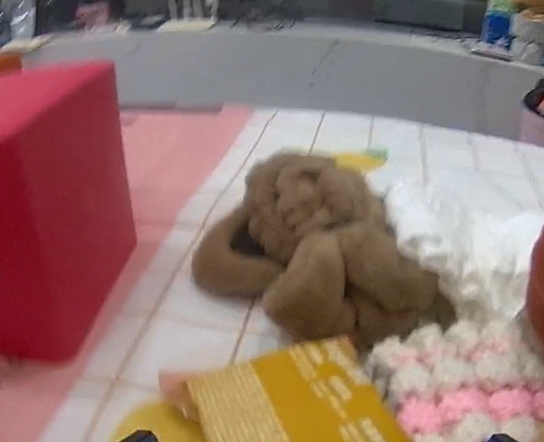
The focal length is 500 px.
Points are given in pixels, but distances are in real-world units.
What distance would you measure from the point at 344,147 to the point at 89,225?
10.10 inches

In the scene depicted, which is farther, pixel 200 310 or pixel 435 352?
pixel 200 310

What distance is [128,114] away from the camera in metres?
0.515

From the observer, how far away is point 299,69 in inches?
62.63

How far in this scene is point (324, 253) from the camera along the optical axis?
0.219 metres

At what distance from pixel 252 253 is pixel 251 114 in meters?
0.272

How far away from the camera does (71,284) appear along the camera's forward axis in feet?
0.742

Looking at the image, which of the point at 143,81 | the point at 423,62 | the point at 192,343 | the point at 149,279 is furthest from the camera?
the point at 143,81

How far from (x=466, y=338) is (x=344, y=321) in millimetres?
53

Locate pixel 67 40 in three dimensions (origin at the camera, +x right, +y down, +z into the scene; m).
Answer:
(-0.777, -0.712, 1.732)

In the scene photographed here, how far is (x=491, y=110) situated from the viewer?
148.8 cm

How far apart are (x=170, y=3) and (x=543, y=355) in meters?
1.886

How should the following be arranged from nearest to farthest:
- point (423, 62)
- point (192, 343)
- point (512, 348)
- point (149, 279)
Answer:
point (512, 348), point (192, 343), point (149, 279), point (423, 62)

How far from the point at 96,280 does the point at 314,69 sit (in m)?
1.439

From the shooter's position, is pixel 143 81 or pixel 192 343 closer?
pixel 192 343

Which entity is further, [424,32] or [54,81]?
[424,32]

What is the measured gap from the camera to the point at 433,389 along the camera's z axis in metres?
0.173

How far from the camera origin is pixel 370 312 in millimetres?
213

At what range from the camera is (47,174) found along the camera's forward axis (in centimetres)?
20.2

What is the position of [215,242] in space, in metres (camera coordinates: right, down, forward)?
(-0.031, 0.012, 0.277)

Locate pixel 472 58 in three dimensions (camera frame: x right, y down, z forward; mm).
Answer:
(601, -530, 1435)

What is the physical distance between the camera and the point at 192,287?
273 mm

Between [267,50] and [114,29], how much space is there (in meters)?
0.629
